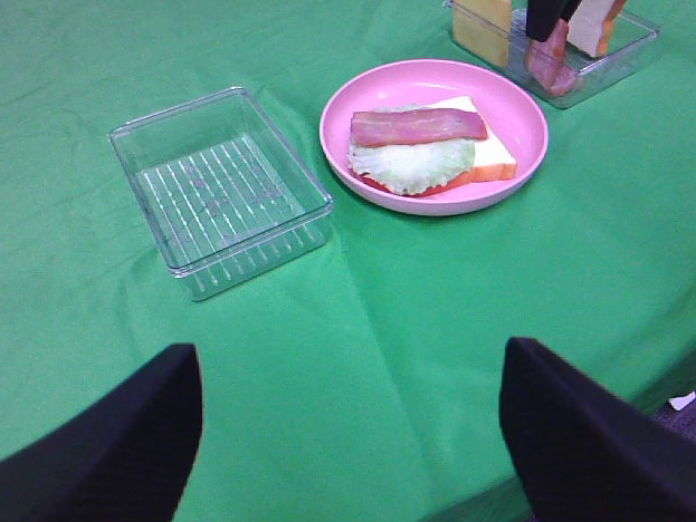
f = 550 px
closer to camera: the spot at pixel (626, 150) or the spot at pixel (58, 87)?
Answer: the spot at pixel (626, 150)
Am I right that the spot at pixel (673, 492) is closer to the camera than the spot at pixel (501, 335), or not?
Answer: yep
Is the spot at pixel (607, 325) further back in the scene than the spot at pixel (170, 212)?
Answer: nope
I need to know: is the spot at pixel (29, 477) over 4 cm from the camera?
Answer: yep
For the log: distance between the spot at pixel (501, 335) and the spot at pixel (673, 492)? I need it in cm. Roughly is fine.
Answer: 35 cm
